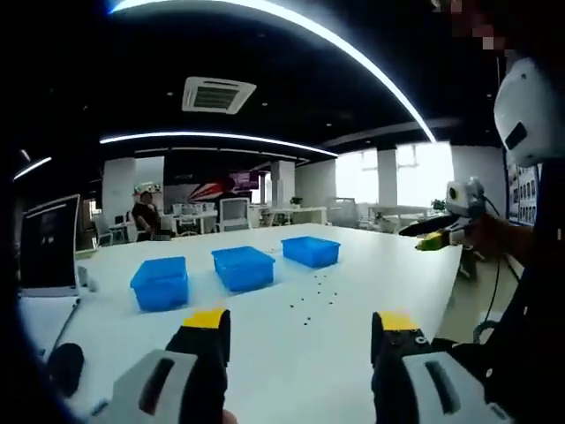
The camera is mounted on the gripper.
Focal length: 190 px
Give the depth of the spot at pixel (x=166, y=261) relative to the camera. [m] Answer: 0.38
What's the range from the camera to the spot at pixel (x=265, y=264) in m? Answer: 0.39
Compute the norm of the vector from the spot at pixel (x=265, y=264) to the spot at pixel (x=160, y=140). [m] Answer: 4.28
Let me know the depth of the spot at pixel (x=193, y=231). [m] Answer: 3.81
I'd like to know the distance between the spot at pixel (x=334, y=160) and the spot at pixel (x=166, y=261). [m] Answer: 5.27
